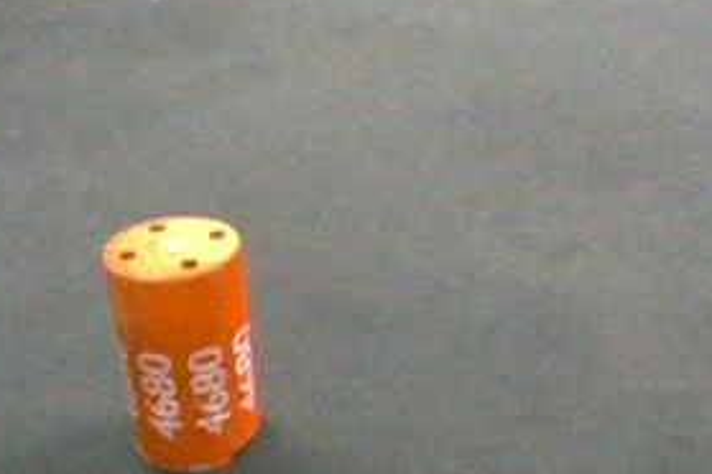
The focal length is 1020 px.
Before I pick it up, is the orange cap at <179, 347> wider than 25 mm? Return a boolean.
true
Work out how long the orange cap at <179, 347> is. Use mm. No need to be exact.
90 mm
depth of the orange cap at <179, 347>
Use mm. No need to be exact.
338 mm
